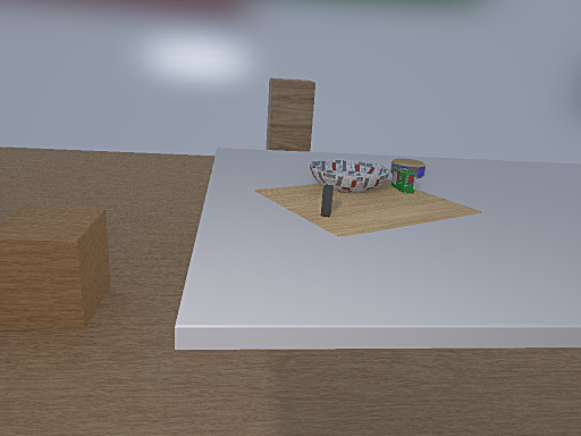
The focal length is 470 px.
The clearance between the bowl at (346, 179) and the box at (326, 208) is 11.2 cm.
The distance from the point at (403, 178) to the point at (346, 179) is 15.0 cm.
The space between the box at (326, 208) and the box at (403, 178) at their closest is 24.2 cm.
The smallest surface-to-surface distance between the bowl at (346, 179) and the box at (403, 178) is 2.7 cm.
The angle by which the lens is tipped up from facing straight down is 72°.
